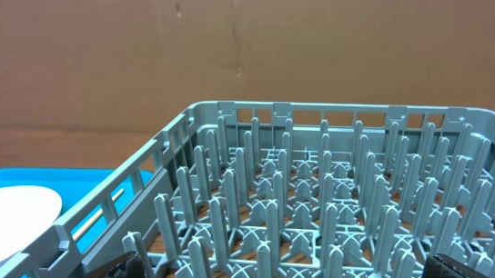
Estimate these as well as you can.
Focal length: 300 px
What is the forward (approach-axis) distance from the jaw tips to the dish rack near [415, 163]?
Answer: ~0.257 m
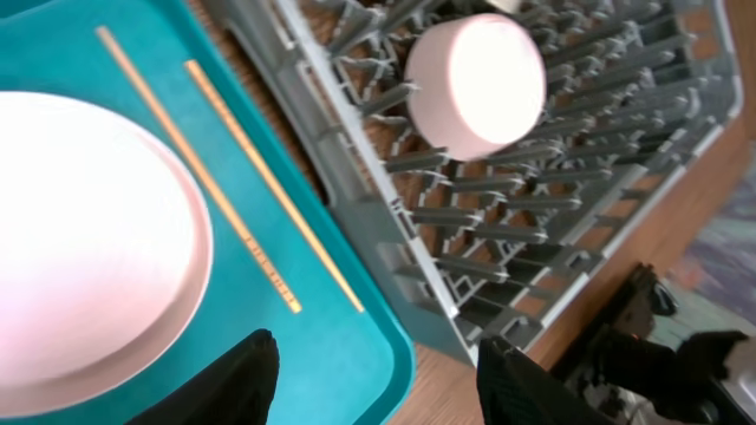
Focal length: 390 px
What is the forward (approach-axis) distance from the jaw tips to the pink plate near [106, 230]?
Answer: ~0.148 m
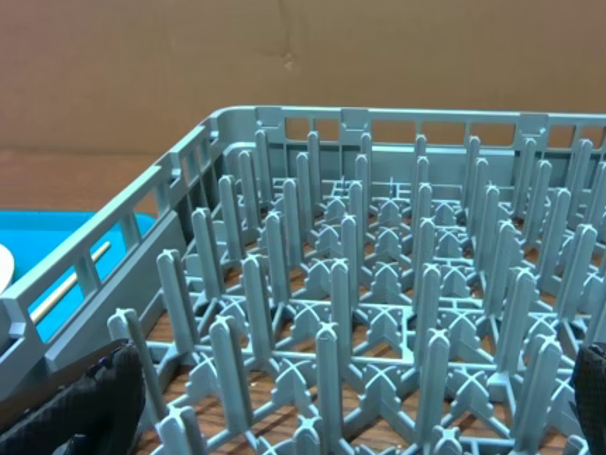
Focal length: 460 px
What is the forward (approach-axis) distance from the jaw tips to the dish rack near [405, 273]?
Answer: ~0.247 m
